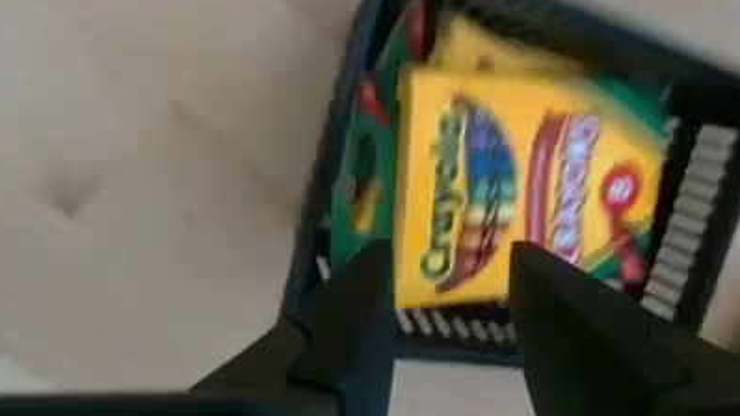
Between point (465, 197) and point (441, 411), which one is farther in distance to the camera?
point (441, 411)

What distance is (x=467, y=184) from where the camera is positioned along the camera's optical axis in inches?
6.99

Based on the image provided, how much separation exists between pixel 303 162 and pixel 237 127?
26mm

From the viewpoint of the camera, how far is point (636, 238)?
0.681 feet

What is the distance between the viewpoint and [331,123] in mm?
159

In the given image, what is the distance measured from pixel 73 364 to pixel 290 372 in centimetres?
16.8

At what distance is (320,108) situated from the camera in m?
0.204

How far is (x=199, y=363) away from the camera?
0.216m

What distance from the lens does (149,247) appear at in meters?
0.199

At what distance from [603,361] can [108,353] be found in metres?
0.177

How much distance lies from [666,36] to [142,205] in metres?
0.215

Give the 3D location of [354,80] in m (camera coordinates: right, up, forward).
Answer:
(-0.004, 0.034, 0.157)

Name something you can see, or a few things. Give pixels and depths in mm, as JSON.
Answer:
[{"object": "black basket", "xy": [556, 10], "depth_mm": 167}, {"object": "yellow-and-green crayon box", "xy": [517, 177], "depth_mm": 182}]

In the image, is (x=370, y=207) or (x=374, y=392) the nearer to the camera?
(x=374, y=392)

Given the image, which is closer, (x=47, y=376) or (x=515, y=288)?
(x=515, y=288)

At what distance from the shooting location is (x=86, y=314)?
19.8 centimetres

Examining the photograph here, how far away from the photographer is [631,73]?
19.2 cm

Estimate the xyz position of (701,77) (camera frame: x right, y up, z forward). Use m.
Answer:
(0.113, 0.044, 0.196)
